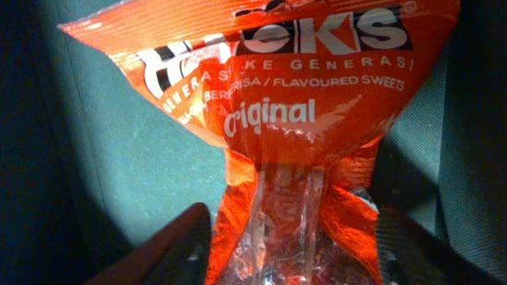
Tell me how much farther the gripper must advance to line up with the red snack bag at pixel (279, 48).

0.017 metres

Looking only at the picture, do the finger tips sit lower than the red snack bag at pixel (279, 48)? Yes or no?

yes

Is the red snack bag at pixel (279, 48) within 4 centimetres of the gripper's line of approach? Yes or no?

no

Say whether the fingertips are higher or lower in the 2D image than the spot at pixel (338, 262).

higher

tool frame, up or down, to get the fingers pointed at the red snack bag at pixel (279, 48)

up

